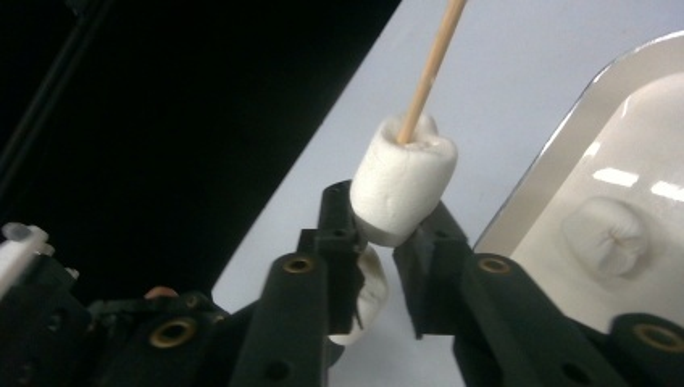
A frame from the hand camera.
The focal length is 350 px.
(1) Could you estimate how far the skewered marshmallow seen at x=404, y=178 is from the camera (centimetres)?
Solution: 8.3
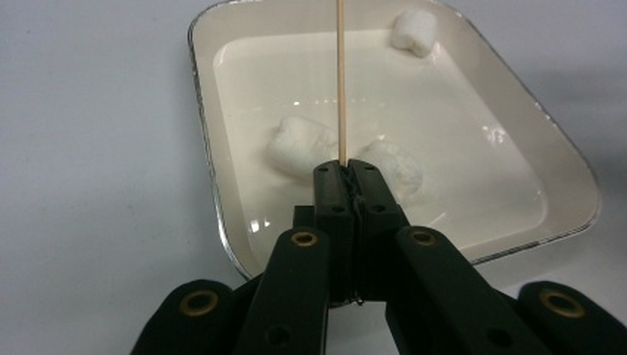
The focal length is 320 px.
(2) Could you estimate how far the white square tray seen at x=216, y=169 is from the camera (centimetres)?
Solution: 11.0
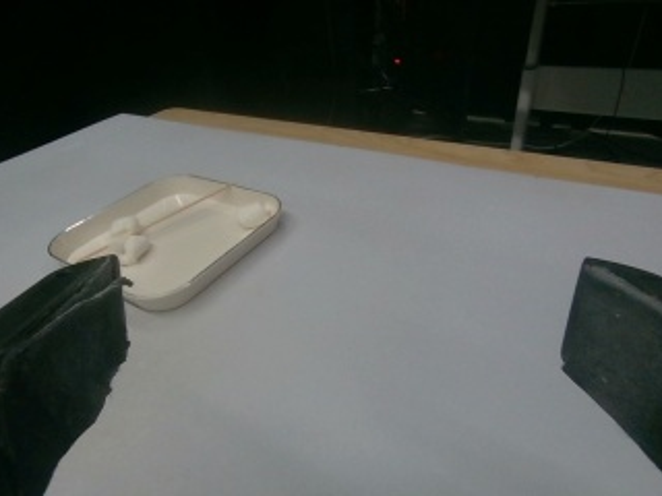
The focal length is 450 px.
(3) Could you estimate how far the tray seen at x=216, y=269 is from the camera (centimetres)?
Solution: 30.9
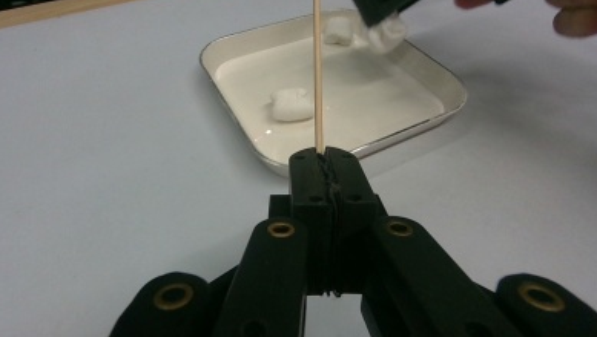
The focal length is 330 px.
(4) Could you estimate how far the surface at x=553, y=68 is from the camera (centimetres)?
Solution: 27.2
